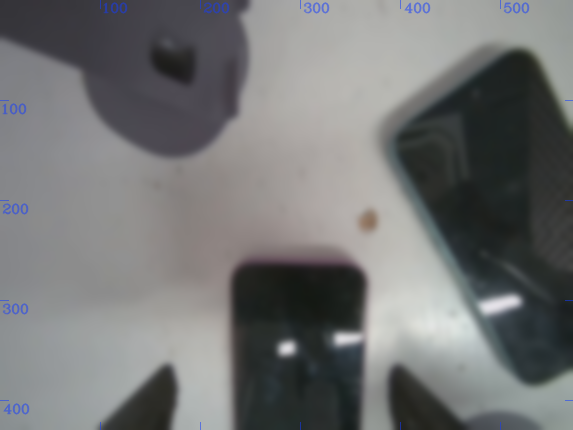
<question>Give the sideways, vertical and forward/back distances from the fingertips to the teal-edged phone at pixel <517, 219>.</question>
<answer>It needs 12.1 cm right, 3.6 cm up and 5.5 cm forward.</answer>
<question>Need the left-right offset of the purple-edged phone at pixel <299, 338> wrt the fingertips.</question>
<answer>1.3 cm right to line up with the purple-edged phone at pixel <299, 338>.</answer>
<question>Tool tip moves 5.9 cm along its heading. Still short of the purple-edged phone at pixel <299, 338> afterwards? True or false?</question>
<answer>false</answer>
